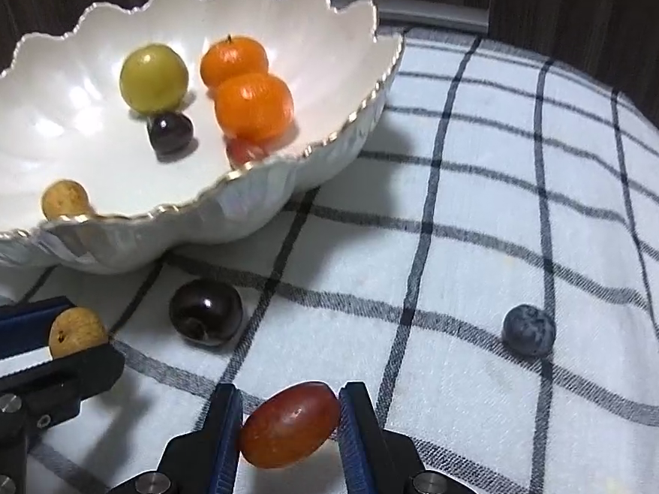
Query: Cutting the print down the middle and keeping only the right piece, would you still have most of the bowl at x=42, y=121?
Options: yes | no
Result: no
Query: From the point of view of a person staring straight into this camera, is the dark round fruit at x=205, y=308 toward their right or left?
Options: left | right
Result: right
